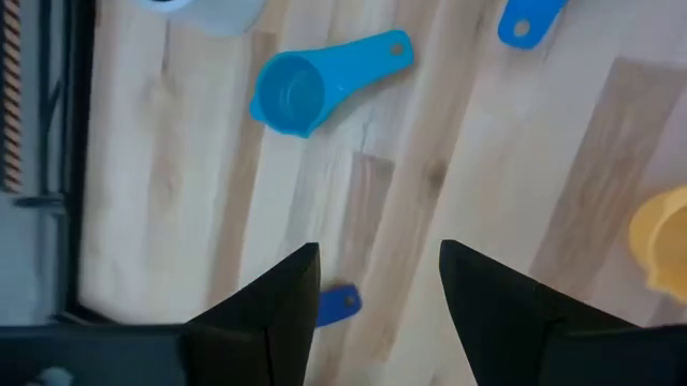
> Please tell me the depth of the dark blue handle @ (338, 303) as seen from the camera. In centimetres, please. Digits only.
33
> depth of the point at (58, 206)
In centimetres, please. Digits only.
42
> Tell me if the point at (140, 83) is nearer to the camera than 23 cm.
No.
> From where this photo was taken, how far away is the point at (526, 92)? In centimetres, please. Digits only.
26
